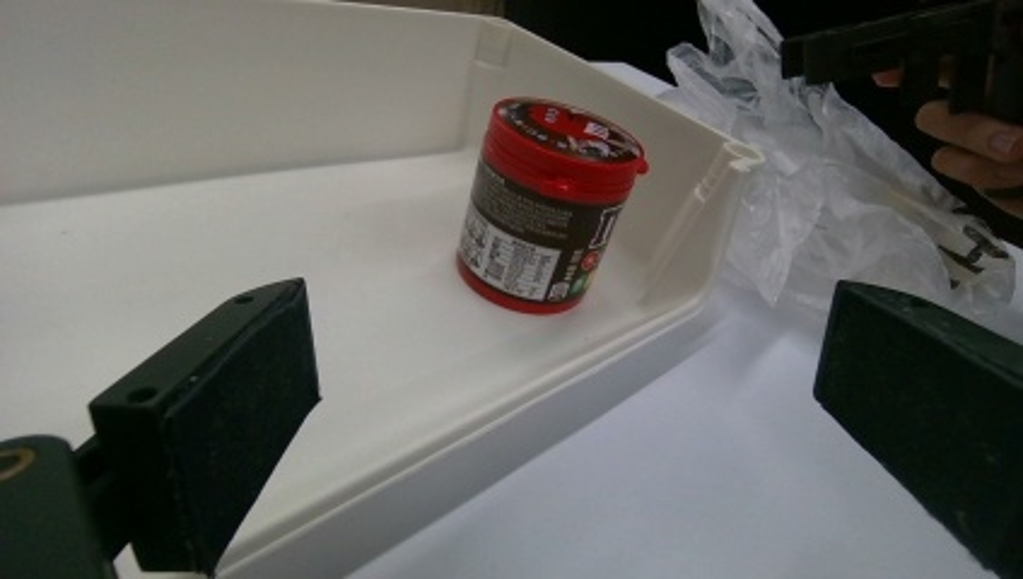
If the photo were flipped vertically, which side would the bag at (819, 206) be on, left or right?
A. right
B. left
A
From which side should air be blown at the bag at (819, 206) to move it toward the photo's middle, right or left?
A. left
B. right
B
